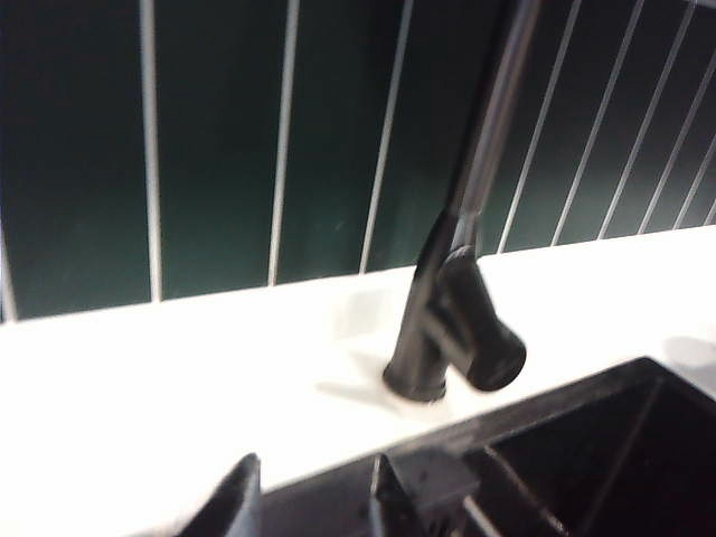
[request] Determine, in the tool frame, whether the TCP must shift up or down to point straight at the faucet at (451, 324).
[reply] You'd move down.
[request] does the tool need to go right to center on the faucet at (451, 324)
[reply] Yes
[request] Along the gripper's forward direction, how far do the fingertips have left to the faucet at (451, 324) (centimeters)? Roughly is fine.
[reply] Looks like 20 cm.
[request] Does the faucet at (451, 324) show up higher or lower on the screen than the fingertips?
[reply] The faucet at (451, 324) is higher in the photo.
